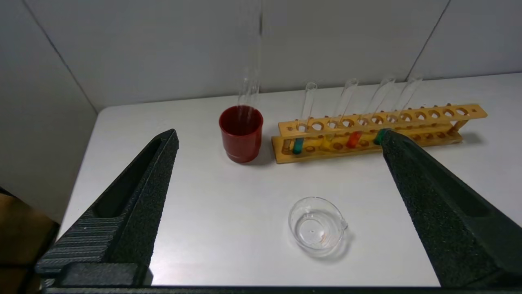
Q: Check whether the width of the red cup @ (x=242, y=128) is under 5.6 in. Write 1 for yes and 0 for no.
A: 1
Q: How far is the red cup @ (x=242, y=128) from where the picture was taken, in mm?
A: About 534 mm.
